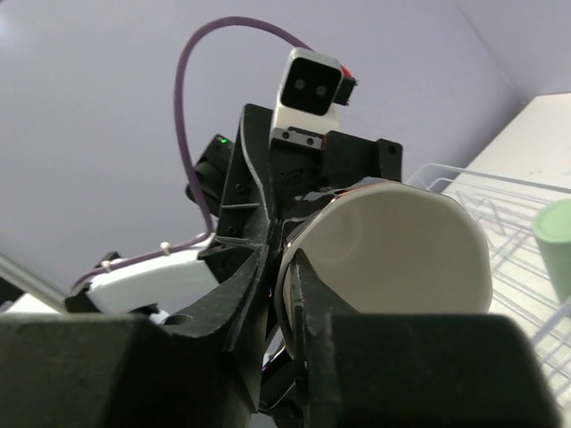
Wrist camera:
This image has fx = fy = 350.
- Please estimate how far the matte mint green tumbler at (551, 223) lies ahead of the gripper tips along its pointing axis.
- 0.14 m.
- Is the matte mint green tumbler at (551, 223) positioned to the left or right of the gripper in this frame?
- Right.
